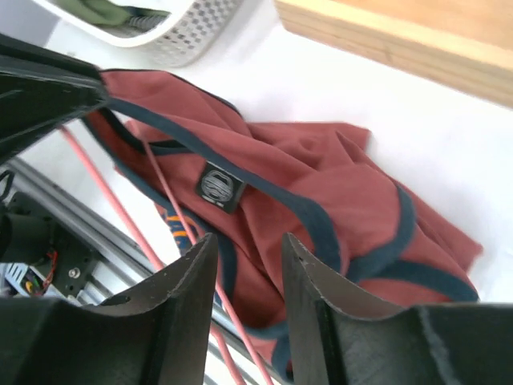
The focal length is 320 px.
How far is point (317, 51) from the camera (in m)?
0.353
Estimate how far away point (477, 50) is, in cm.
24.6
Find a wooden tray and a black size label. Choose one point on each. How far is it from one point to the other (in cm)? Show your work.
Wooden tray: at (454, 43), depth ≈ 25.3 cm
Black size label: at (218, 186), depth ≈ 25.9 cm
Difference in the image plane ≈ 22.5 cm
Depth difference = 25.9 - 25.3 = 0.6 cm
Distance = √(difference in the image plane² + depth difference²) = √(22.5² + 0.6²) = 22.5 cm
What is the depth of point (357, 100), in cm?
32.6
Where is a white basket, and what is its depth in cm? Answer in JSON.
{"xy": [179, 40], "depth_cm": 35.6}
